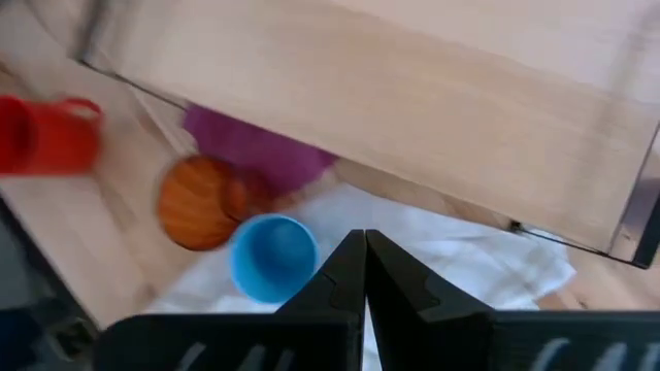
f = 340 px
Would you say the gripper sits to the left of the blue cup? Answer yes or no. no
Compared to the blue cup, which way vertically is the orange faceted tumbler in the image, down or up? up
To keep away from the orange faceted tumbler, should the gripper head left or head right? right
